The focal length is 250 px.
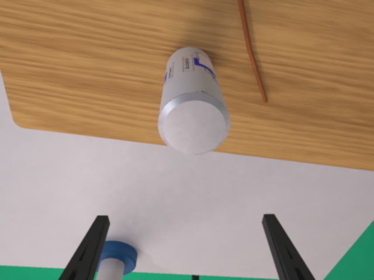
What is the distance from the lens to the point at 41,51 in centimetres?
27.5

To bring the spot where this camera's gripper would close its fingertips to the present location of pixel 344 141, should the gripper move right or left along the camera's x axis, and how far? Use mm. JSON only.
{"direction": "right", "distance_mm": 224}

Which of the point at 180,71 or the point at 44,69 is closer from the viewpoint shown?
the point at 180,71

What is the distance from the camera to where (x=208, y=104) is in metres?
0.168

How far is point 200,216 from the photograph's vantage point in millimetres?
439

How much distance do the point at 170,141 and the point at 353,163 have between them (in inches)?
12.89

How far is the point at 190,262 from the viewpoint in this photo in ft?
1.712

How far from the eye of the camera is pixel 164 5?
25.2 cm

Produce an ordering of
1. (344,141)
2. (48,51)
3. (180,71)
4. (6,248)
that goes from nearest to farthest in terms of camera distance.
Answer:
1. (180,71)
2. (48,51)
3. (344,141)
4. (6,248)

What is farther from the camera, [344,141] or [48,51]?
[344,141]

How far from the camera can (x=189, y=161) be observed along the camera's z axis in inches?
14.55

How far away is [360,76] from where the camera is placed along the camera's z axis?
29.9cm

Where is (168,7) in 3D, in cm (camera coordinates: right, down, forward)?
(-1.8, -13.5, 25.4)

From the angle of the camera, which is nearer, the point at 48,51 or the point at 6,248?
the point at 48,51

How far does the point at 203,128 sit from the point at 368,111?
272 millimetres

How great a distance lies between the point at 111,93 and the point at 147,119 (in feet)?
0.178

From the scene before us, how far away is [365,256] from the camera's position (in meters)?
1.897

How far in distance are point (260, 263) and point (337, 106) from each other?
0.374 meters

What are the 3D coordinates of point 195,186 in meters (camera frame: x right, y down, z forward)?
(0.014, 0.076, 0.399)

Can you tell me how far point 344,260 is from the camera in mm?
1923

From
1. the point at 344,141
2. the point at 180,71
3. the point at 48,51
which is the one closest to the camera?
the point at 180,71

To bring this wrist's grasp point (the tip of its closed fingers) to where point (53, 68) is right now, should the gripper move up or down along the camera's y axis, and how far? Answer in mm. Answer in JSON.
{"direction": "up", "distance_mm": 118}

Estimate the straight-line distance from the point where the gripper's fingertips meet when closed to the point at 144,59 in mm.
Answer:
220

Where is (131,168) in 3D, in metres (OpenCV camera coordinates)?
(-0.083, 0.043, 0.375)

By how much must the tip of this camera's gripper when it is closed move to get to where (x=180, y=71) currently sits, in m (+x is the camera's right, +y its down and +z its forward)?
(-0.005, -0.092, 0.099)

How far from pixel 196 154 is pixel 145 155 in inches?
7.17

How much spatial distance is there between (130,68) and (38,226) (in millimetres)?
350
